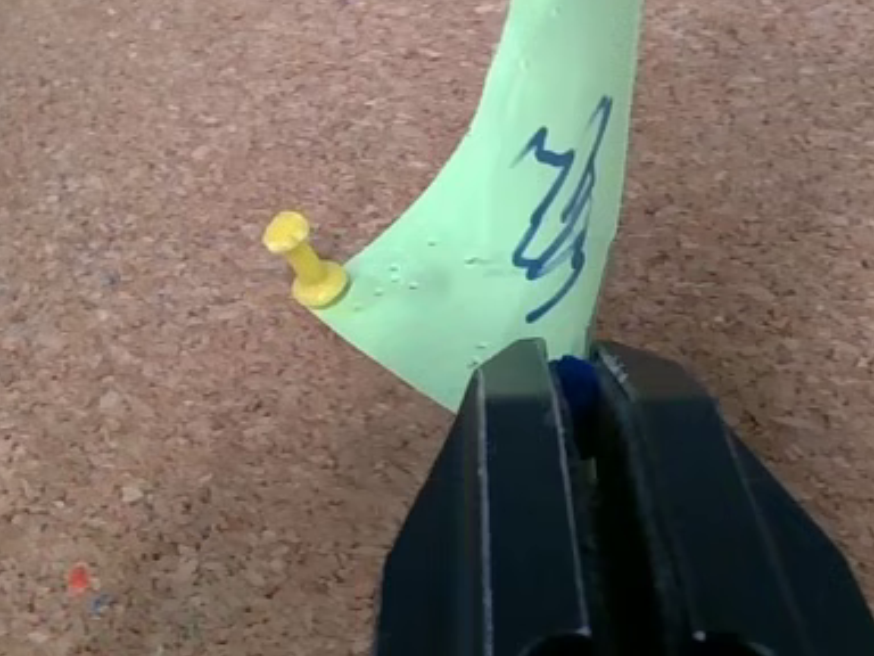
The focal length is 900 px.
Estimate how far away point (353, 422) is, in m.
0.112
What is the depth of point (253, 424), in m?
0.114
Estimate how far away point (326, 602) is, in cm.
9.7
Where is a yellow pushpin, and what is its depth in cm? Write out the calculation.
Position in the image: (301, 263)
Endpoints: (271, 222), (334, 302)
Size in pixels = sqrt((334 - 271)**2 + (302 - 222)**2) = 102 px
Physical size ~ 1.4 cm
Distance from the camera = focal length * physical size / size in pixels = 900 * 1.4 / 102 = 12.4 cm
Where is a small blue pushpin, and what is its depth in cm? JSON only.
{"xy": [576, 388], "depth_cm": 9.7}
